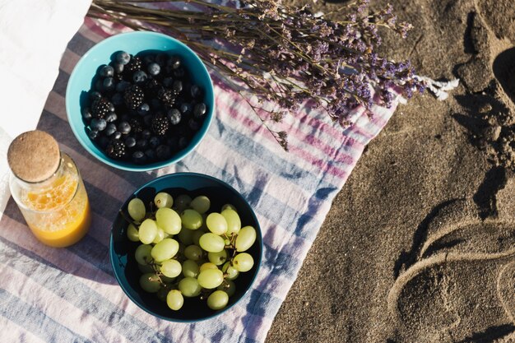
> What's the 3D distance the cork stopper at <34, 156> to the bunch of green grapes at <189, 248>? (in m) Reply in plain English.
The 3D distance between the cork stopper at <34, 156> and the bunch of green grapes at <189, 248> comes to 0.179 meters.
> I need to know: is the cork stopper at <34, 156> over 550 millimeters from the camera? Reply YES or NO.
YES
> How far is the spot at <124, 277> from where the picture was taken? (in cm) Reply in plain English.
The distance from the camera to the spot at <124, 277> is 78.0 centimeters.
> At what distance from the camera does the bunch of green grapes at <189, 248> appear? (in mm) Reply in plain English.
The depth of the bunch of green grapes at <189, 248> is 778 millimeters.
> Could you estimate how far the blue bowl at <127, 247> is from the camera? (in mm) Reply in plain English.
The blue bowl at <127, 247> lies at roughly 791 millimeters from the camera.
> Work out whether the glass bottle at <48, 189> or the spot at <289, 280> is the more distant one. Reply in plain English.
As for the glass bottle at <48, 189> and the spot at <289, 280>, the farther away is the spot at <289, 280>.
